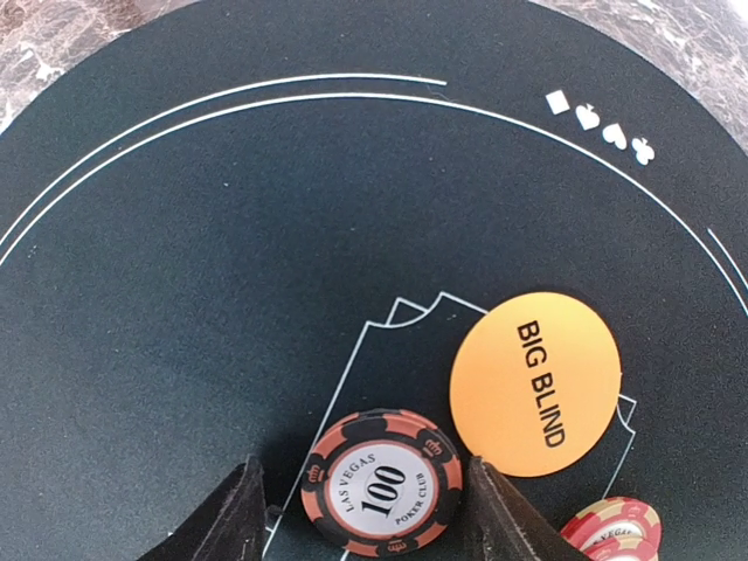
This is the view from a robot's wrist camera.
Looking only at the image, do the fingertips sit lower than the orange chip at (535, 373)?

Yes.

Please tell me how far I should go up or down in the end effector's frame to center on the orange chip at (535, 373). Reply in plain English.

Move 2.6 cm up.

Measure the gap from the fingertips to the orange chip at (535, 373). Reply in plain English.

The gap is 5.2 cm.

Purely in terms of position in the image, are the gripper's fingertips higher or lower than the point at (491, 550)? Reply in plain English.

The gripper's fingertips are higher in the image.

